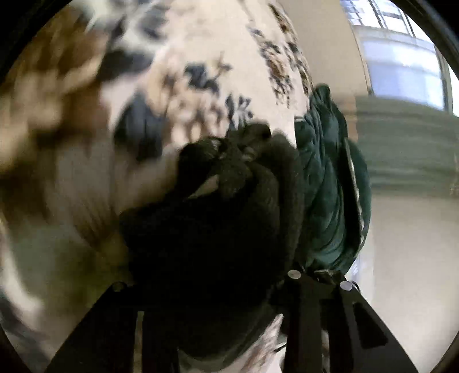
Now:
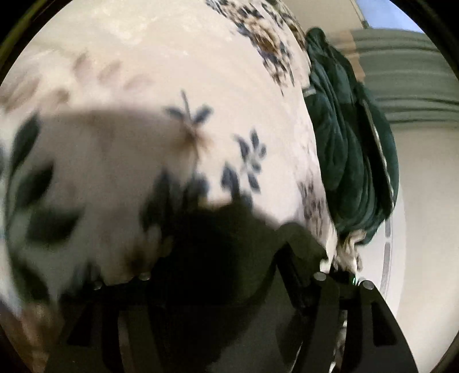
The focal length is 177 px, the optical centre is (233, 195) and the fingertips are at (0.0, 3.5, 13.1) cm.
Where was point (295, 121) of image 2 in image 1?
[282, 129]
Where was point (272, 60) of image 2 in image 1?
[276, 81]
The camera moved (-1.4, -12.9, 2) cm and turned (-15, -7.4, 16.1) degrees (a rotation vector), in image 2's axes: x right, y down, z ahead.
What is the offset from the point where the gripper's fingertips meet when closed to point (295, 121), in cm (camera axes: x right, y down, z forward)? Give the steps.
In image 1: (282, 129)
Lens distortion: significant, but it mostly cancels in the depth
Corrected for the turn = (282, 129) rotated by (15, 7.4, -16.1) degrees = (286, 47)
Disparity in y = 47 - 121 = -74 px
Pixels from centre = 47 - 195 = -148 px
Depth = (focal length * move down - pixels from centre * move ahead) / disparity = (177 * (-12.9) - (-148) * 2) / (-74) = (-2283.3 - (-296)) / (-74) = -1987.3 / (-74) = 26.9 cm
Right of the camera ~ 10.3 cm
Down from the camera ~ -12.5 cm
Offset = (right, down, depth) - fingertips = (10.3, -12.5, 26.9) - (0.0, 3.5, 13.1) = (10.3, -16.0, 13.8) cm
Between the fingers? no
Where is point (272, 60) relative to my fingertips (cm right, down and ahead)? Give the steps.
In image 1: (276, 81)
Lens distortion: too large to triangulate
Depth ~ 21.6 cm
Right of the camera ~ 6.1 cm
Down from the camera ~ -21.3 cm
Offset = (right, down, depth) - fingertips = (6.1, -21.3, 21.6) - (0.0, 3.5, 13.1) = (6.1, -24.8, 8.5) cm
Between the fingers? no
